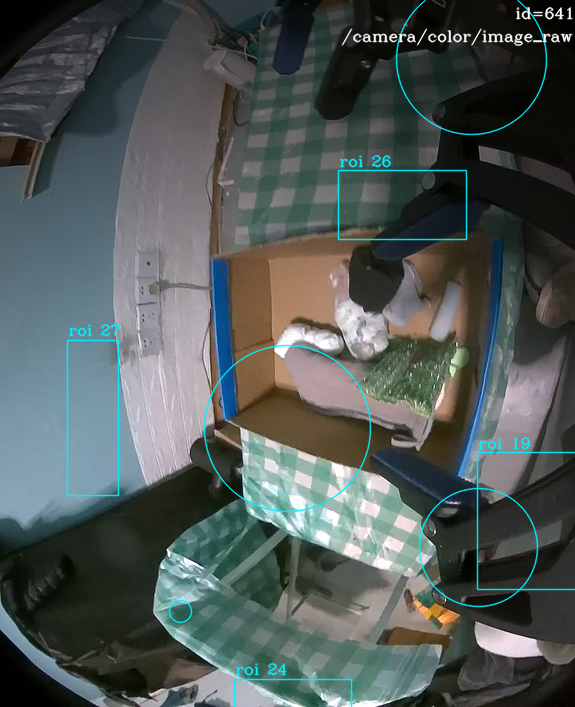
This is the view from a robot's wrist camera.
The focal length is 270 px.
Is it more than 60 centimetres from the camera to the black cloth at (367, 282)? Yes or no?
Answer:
no
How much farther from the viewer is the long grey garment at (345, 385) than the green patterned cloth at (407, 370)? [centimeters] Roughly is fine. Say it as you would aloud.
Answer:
four centimetres
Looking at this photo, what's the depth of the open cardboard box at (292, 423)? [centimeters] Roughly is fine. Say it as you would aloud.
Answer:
thirty-six centimetres
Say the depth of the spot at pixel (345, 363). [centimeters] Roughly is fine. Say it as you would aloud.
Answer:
thirty centimetres
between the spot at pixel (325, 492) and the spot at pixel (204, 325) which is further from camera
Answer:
the spot at pixel (204, 325)
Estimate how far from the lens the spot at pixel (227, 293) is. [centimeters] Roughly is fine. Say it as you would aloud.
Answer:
thirty-three centimetres
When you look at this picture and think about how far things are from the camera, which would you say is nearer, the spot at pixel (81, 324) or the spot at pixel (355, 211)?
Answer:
the spot at pixel (355, 211)
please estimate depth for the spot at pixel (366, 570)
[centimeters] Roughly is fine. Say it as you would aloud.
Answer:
eighty-nine centimetres
